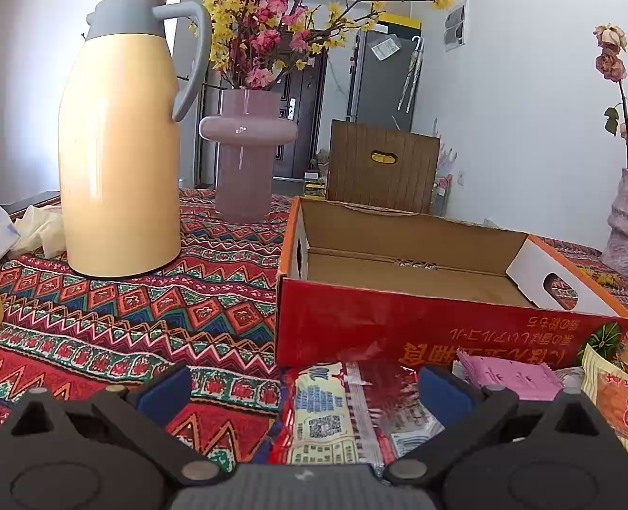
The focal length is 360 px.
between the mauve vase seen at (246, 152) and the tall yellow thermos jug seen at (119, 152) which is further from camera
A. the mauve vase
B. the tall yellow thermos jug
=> A
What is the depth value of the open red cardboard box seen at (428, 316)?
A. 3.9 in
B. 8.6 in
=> B
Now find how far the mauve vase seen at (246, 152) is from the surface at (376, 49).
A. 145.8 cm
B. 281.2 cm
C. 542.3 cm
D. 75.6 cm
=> B
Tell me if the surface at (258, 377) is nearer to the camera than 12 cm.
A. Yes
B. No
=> B
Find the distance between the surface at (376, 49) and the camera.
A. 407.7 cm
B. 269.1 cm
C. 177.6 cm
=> B
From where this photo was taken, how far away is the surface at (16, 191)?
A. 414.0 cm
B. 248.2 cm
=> B
